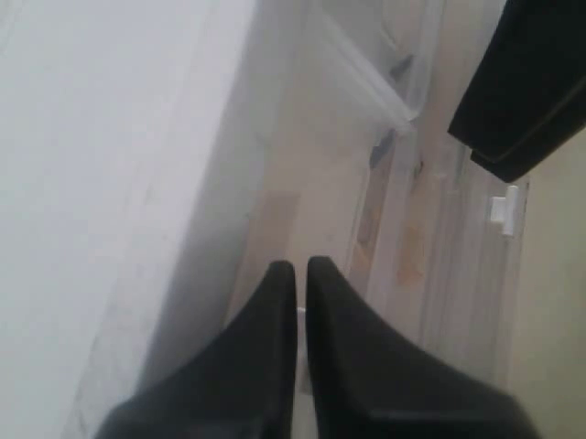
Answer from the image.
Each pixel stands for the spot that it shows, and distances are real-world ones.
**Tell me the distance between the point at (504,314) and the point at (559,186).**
8.6 cm

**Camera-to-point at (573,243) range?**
26.3 cm

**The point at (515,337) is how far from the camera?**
26.5 cm

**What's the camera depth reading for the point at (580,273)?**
25.6 cm

